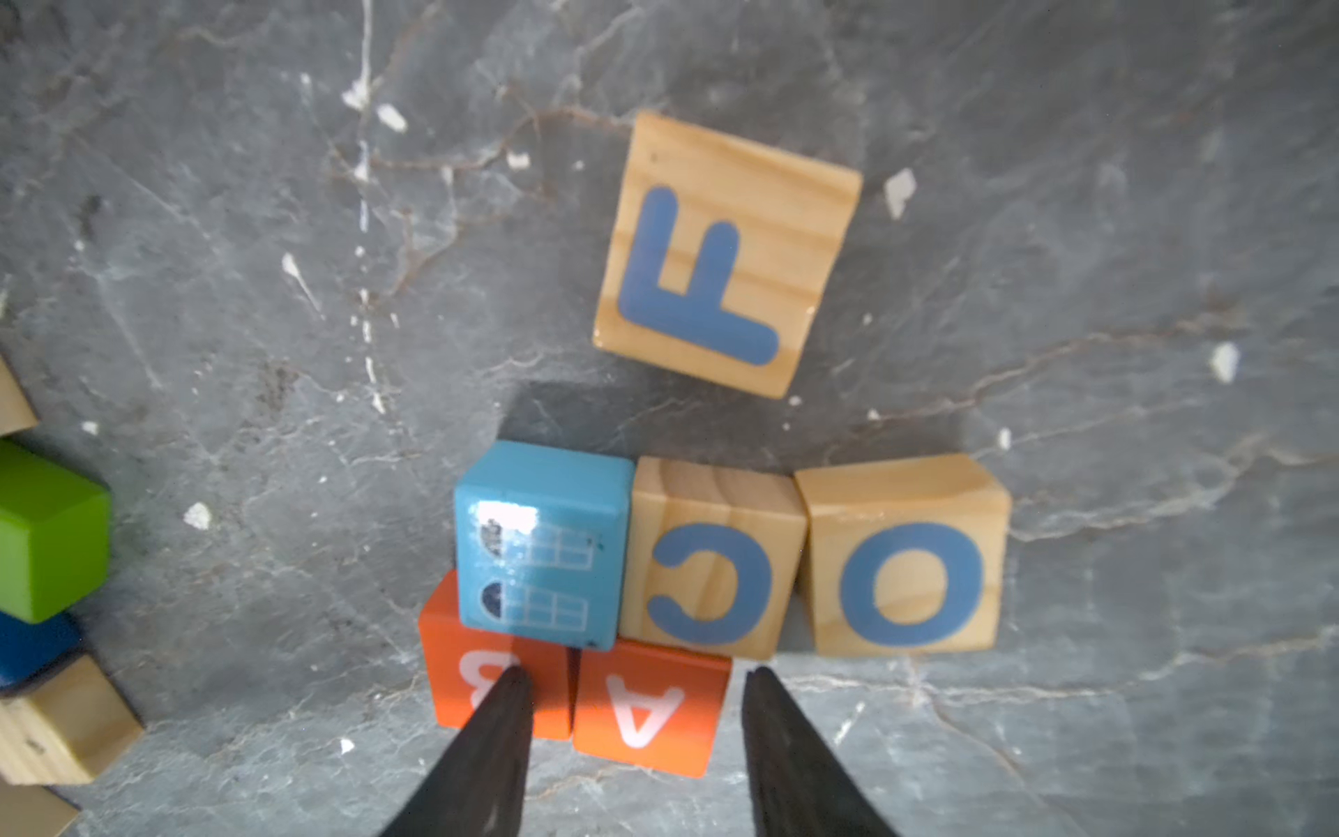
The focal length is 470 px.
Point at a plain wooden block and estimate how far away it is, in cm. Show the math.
Position in the image: (909, 521)
Opposite edges: (805, 561), (1004, 549)
Size in the image = √((1004 - 805)² + (561 - 549)²) = 199 px
Physical size ≈ 3.1 cm
Depth = focal length · physical size / size in the image = 470 · 3.1 / 199 = 7.3 cm
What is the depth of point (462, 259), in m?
0.081
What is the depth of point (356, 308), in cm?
8.7
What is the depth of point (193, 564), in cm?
11.4
